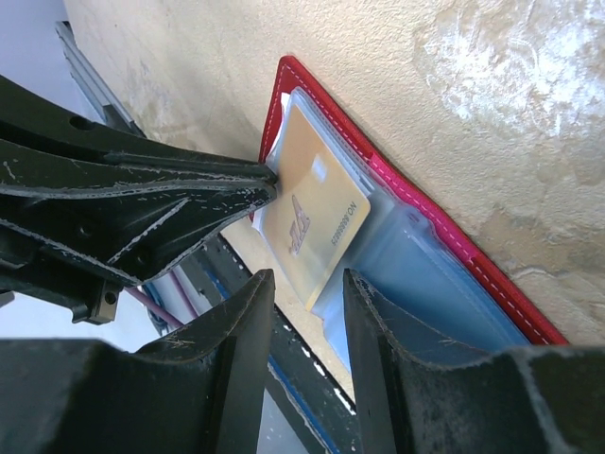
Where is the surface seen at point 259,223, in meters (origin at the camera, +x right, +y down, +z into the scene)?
(-0.028, -0.005, 0.205)

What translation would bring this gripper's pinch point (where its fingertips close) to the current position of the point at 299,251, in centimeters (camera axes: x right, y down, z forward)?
(-0.4, -1.0, 2.0)

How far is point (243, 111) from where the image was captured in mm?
186

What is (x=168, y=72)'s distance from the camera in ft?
0.816

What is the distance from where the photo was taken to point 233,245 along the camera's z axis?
27.3 cm

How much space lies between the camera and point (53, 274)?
0.158m

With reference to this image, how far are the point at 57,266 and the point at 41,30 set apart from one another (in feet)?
1.666

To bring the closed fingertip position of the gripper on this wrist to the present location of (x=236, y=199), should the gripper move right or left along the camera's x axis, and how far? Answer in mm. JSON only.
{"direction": "left", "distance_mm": 30}

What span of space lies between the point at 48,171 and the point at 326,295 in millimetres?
118

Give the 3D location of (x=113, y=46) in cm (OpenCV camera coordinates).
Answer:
(-17.9, -16.9, 33.5)

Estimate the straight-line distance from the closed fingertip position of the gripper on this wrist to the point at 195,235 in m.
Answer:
0.061

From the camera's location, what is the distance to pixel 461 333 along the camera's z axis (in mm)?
108

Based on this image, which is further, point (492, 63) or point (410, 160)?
point (410, 160)

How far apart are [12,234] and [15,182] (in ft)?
0.080

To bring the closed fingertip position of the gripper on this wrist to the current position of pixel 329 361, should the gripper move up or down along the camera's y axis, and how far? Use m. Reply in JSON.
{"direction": "down", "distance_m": 0.057}

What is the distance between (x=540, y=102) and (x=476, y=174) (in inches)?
0.91

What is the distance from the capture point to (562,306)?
0.093m

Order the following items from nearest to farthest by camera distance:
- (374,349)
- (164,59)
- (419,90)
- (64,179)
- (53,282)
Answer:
1. (374,349)
2. (419,90)
3. (64,179)
4. (53,282)
5. (164,59)

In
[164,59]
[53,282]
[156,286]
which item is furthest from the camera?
[156,286]

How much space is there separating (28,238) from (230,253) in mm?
147

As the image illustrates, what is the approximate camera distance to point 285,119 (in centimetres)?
14.9

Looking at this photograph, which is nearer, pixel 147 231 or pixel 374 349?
pixel 374 349

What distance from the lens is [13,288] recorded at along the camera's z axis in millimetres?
145

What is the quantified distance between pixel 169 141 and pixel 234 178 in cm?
17.7

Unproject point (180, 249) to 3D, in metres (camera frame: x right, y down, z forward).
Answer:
(-0.062, 0.008, 0.177)

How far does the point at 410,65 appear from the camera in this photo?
0.334 feet

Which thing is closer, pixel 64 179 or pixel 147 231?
pixel 64 179
